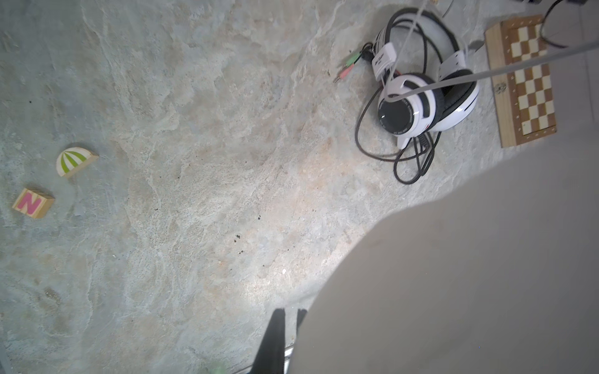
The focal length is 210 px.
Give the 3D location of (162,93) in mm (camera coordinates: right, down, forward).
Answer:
(-200, -156, 329)

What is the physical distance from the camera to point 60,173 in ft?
0.960

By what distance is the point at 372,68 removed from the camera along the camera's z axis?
40.4cm

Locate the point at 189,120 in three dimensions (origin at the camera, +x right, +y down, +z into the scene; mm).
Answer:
(-161, -120, 339)

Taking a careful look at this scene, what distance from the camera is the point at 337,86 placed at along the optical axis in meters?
0.390

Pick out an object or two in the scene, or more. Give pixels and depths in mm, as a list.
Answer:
- striped half-round (75, 160): 296 mm

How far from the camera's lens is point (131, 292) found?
330mm

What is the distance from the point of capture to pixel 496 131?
1.564 feet

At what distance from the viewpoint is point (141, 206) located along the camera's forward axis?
12.95 inches

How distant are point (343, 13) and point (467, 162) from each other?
39.0cm

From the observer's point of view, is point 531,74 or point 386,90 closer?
point 386,90

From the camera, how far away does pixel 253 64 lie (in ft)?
1.169

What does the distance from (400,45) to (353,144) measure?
0.213 m

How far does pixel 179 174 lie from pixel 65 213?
6.49 inches

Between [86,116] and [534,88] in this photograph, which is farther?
[534,88]

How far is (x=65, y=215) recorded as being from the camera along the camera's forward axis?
1.010ft

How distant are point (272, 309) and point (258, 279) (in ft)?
0.198
